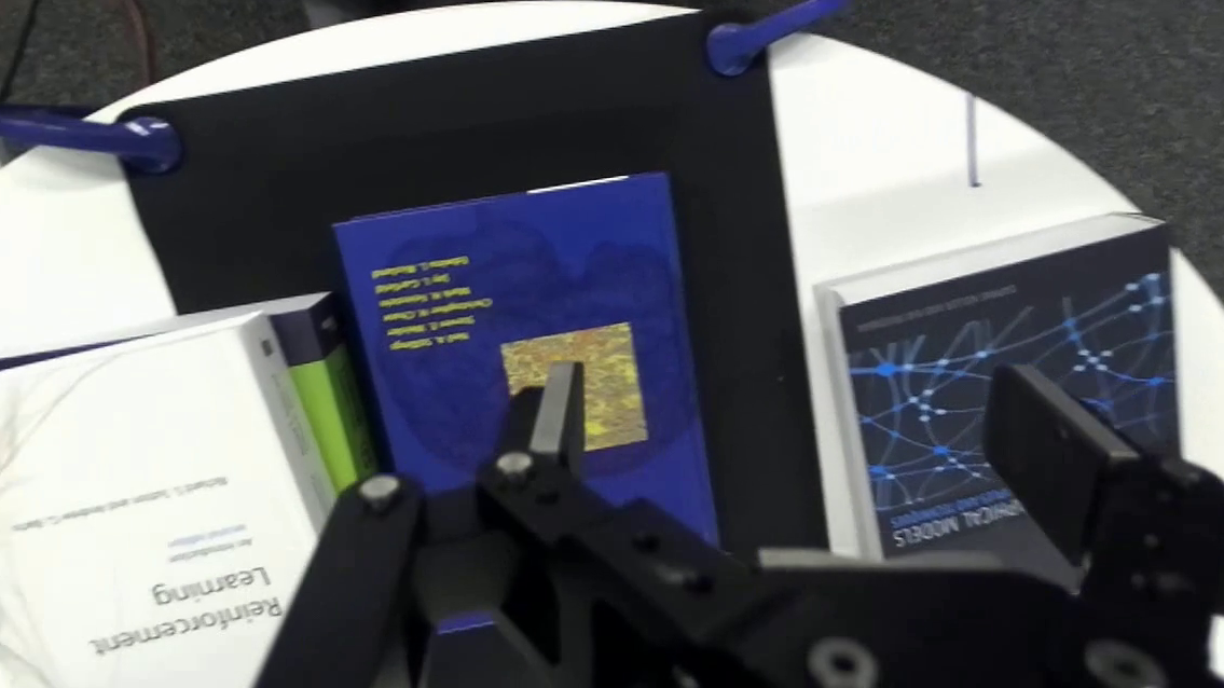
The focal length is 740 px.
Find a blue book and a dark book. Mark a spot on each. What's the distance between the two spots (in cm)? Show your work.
Blue book: pixel (506, 285), depth ≈ 41.2 cm
Dark book: pixel (1048, 298), depth ≈ 44.0 cm
Offset across the image ≈ 31.8 cm
Depth offset = 44.0 - 41.2 = 2.8 cm
Distance = √(offset across the image² + depth offset²) = √(31.8² + 2.8²) = 31.9 cm
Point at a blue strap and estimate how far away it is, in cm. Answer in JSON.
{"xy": [37, 125], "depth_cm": 37.1}
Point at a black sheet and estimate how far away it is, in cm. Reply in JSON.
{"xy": [325, 150], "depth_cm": 41.9}
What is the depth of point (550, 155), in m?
0.433
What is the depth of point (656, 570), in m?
0.087
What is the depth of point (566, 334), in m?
0.422
